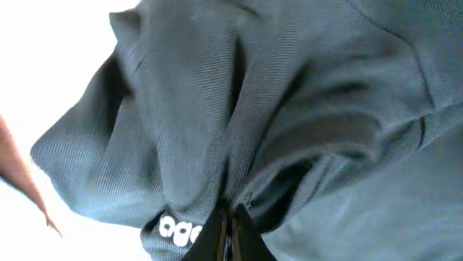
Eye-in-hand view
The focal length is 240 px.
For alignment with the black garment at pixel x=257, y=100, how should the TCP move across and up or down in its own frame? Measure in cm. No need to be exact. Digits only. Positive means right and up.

1, 3

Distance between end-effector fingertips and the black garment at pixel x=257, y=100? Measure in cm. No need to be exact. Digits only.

6

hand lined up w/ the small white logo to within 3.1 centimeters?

No

